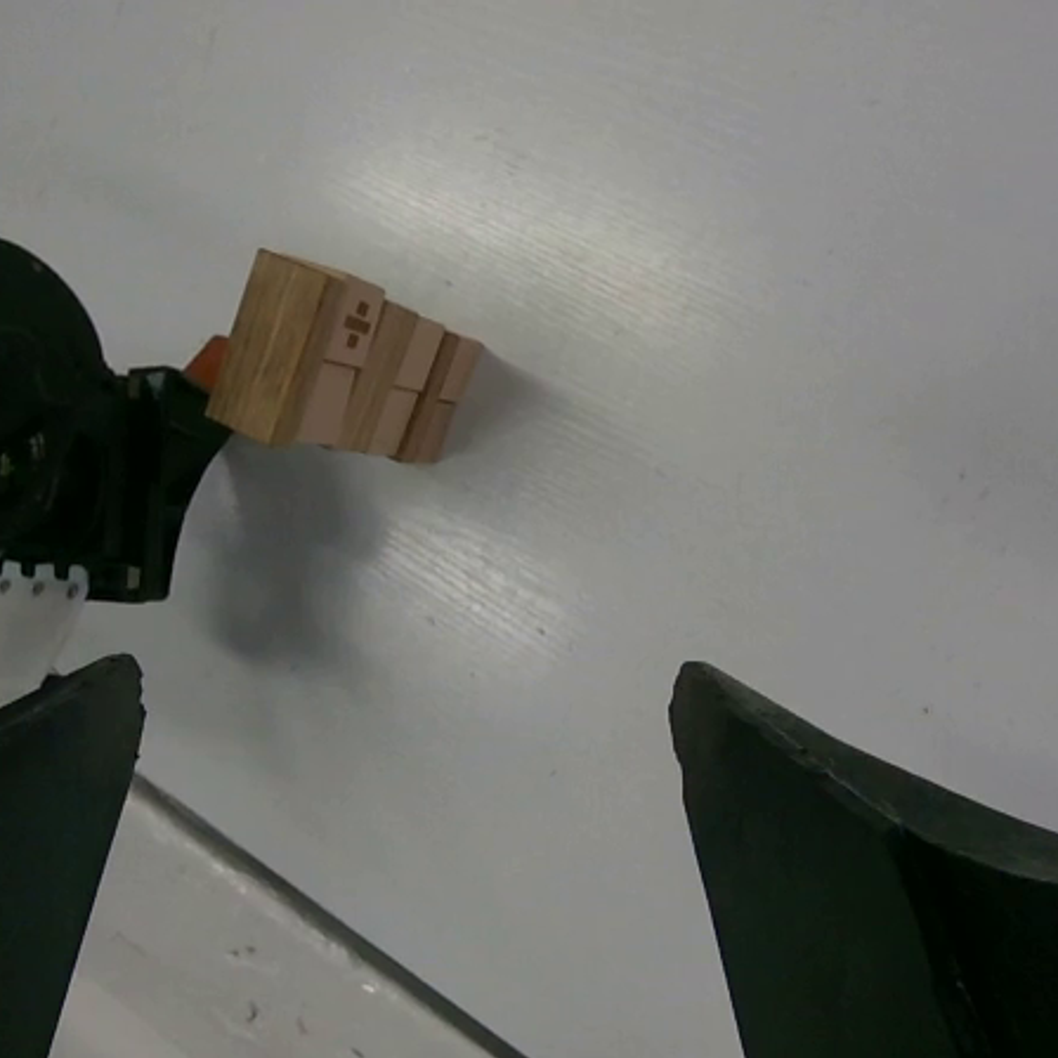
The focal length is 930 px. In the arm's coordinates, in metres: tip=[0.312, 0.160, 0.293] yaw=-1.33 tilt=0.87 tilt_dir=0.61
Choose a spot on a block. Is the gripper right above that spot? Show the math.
Block: at (327, 407)
Spot straight below the gripper: (682, 555)
Gap right in the picture: about -0.107 m
Gap up in the picture: about 0.058 m
Picture right, in the arm's axes = (cos(yaw), sin(yaw)) = (cos(-1.33), sin(-1.33)) = (0.238, -0.971)
Picture up, in the arm's axes = (-sin(yaw), cos(yaw)) = (0.971, 0.238)
Move = gap right * picture right + gap up * picture up = -0.107 * (0.238, -0.971) + 0.058 * (0.971, 0.238) = (0.031, 0.118) m
Target = tip + move = (0.312, 0.160) + (0.031, 0.118) = (0.343, 0.278) m
Distance to move = sqrt(0.031^2 + 0.118^2) = 0.122 m
Lined up (within 0.02 m)? 0.122 >= 0.02, so no
